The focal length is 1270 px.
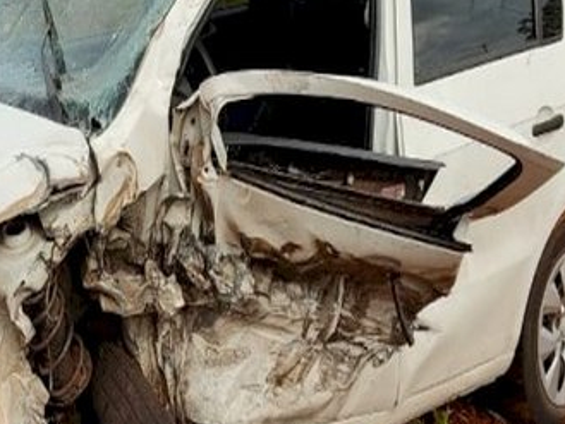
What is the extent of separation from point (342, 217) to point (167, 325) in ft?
1.73

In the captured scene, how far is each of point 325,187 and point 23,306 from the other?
839 mm

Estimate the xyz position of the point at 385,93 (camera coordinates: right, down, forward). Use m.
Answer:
(0.24, -0.28, 3.10)

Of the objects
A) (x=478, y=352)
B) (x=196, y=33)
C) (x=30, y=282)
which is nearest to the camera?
(x=30, y=282)

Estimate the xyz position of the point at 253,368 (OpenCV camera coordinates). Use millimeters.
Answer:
(-78, 416, 3372)

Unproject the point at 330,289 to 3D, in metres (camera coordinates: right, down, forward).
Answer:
(0.13, 0.21, 3.41)

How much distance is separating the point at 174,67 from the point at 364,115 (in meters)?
0.64

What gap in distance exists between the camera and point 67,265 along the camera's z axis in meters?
3.18

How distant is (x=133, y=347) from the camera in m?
3.25

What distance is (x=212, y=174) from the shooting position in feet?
10.2

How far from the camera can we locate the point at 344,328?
11.3 feet

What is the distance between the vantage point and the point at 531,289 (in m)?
4.17

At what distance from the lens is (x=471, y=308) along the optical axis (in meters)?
3.87

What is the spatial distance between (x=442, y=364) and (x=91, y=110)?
136 cm

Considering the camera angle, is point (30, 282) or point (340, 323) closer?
point (30, 282)

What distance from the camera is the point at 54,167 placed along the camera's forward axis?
2.91 m

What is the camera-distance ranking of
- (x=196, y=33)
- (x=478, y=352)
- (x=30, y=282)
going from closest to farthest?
(x=30, y=282)
(x=196, y=33)
(x=478, y=352)

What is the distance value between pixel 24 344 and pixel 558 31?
224 cm

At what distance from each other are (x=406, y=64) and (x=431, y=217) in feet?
1.82

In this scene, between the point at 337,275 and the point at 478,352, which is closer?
the point at 337,275

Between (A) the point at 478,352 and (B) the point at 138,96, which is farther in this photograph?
(A) the point at 478,352

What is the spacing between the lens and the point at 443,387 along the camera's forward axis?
12.9ft

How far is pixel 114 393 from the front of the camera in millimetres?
3173
